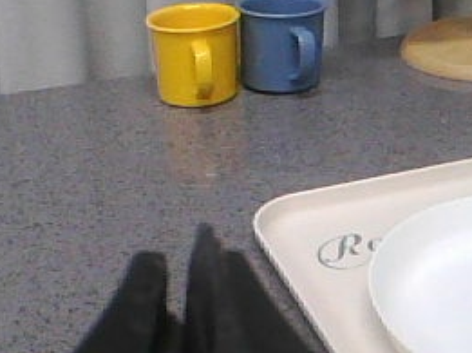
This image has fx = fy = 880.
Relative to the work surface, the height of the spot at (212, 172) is 0.0 cm.
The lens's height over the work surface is 26.1 cm.
